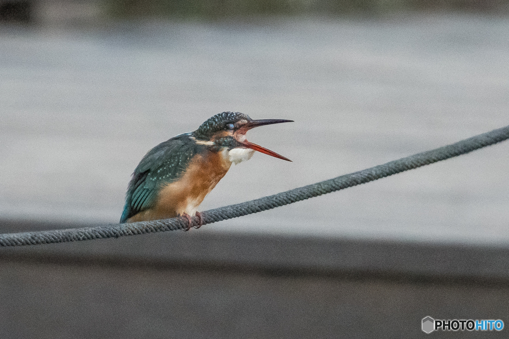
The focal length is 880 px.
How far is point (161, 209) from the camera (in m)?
0.66
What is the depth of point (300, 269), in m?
0.86
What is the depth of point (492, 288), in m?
0.85
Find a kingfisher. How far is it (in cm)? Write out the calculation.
Position in the image: (190, 168)
Edges: (120, 218), (285, 119)
Size in pixels = √((285 - 120)² + (218 - 119)²) = 192 px
Real size ≈ 14.0 cm
Depth = focal length × real size / size in pixels = 880 × 14.0 / 192 = 64.2 cm
